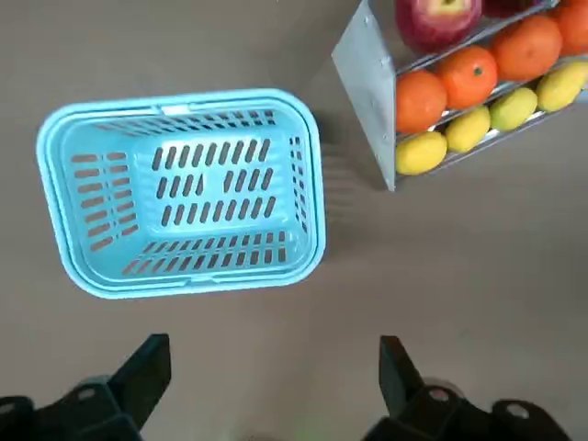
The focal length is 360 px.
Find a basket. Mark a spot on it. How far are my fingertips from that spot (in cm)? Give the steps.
Where the fingertips would meet: at (276, 341), depth ~ 15.6 cm
Basket: at (312, 184), depth ~ 42.2 cm
Ahead = object depth - fingertip depth = 42.2 - 15.6 = 26.6 cm
Right of the fingertips ~ 2.9 cm
Down from the fingertips ~ -10.0 cm
Distance = sqrt(ahead**2 + right**2 + down**2) = sqrt(26.6**2 + 2.9**2 + (-10.0)**2) = 28.6 cm
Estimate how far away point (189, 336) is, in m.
0.651
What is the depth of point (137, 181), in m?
0.579
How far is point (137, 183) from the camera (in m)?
0.580
